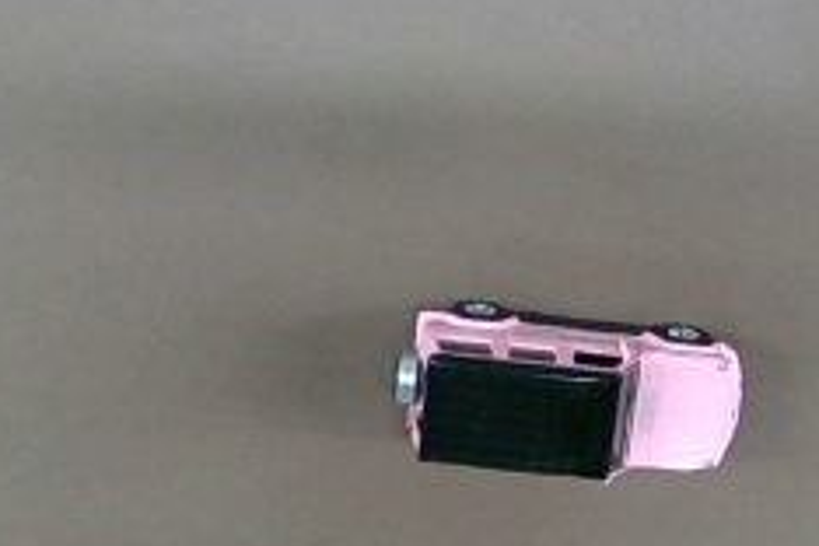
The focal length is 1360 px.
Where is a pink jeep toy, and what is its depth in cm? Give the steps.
Location: (502, 390)
Opposite edges: (396, 374), (737, 412)
Size in the image = √((737 − 396)² + (412 − 374)²) = 343 px
Actual size ≈ 12.8 cm
Distance = focal length × actual size ÷ size in the image = 1360 × 12.8 ÷ 343 = 50.8 cm
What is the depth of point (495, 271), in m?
0.528
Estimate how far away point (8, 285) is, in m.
0.533
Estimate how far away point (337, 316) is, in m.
0.534
